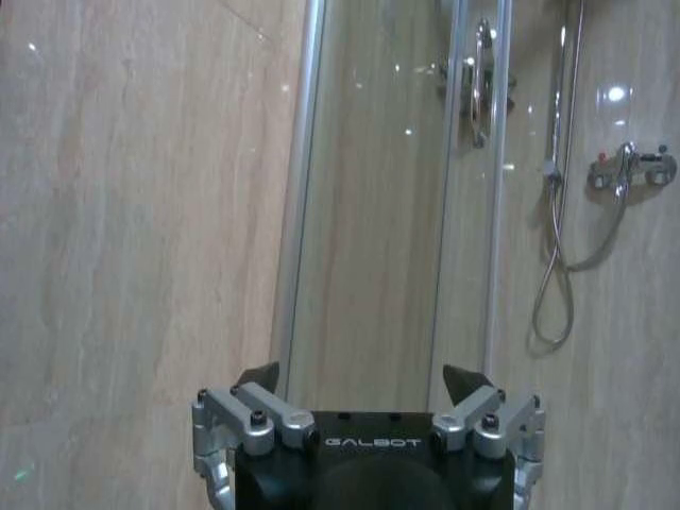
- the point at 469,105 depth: 56 centimeters
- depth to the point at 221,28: 67 centimeters
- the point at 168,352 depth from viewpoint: 61 centimeters
